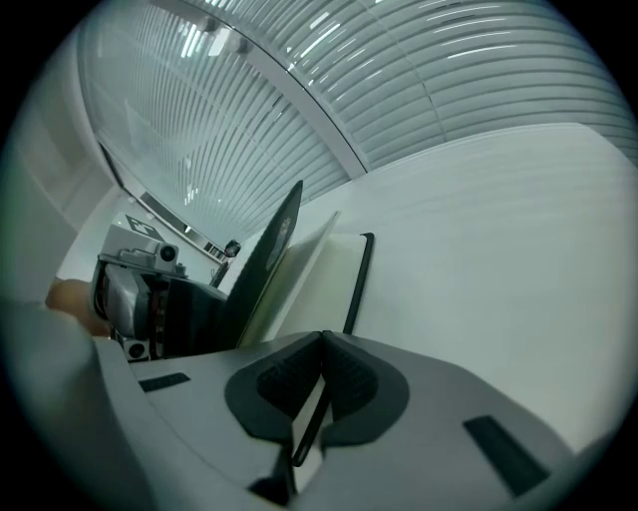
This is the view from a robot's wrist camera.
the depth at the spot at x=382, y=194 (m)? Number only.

0.198

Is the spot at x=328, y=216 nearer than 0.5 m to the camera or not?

Yep

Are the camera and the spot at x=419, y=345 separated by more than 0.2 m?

Nope

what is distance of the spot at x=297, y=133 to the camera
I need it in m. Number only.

0.264

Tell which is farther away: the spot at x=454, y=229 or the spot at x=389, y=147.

spot at x=389, y=147

